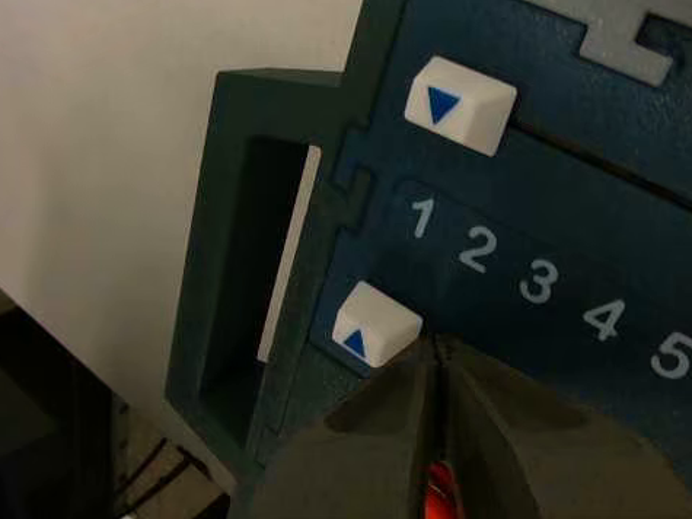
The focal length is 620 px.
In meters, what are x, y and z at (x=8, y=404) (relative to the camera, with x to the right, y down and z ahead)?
(-0.144, 0.062, 0.280)

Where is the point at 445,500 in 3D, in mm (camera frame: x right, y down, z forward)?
(25, 60, 154)

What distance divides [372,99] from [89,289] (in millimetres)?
296

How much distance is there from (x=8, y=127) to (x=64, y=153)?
0.054 metres

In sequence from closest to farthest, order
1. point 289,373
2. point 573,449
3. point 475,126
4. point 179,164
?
point 573,449 < point 475,126 < point 289,373 < point 179,164

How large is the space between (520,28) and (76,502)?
27.3 cm

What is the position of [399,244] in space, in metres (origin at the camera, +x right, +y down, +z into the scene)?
(0.013, -0.004, 0.144)

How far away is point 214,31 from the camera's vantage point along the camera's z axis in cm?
27.0

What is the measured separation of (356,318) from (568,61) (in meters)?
0.071

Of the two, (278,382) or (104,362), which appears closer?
(278,382)

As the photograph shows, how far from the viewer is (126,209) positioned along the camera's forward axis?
0.341 meters

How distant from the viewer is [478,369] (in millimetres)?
113

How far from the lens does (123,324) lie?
374mm

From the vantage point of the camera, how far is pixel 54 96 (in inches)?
13.67

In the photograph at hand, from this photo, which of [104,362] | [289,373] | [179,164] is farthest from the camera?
[104,362]

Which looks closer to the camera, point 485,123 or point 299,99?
point 485,123

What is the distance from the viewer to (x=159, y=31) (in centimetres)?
28.9

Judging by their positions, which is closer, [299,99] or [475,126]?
[475,126]

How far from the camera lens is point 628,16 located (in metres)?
0.103

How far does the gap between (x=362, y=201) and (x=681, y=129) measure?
7.0 centimetres

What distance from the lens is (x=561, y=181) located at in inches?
4.66

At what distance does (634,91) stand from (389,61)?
51 millimetres

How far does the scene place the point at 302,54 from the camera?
0.247 m
